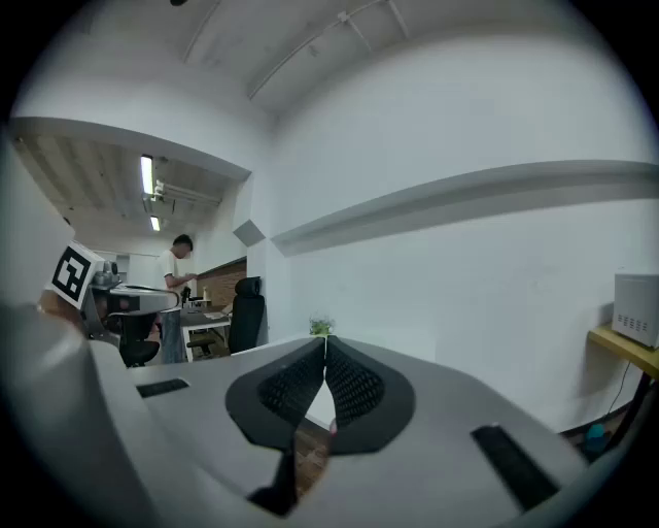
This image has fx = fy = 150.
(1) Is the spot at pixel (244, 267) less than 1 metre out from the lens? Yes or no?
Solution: no
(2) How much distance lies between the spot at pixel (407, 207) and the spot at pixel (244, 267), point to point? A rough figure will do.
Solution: about 209 centimetres
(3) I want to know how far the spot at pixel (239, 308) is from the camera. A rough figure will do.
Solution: about 120 centimetres
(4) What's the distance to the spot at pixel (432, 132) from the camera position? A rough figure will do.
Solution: about 52 centimetres
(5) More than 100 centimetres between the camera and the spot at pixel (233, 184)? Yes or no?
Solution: yes
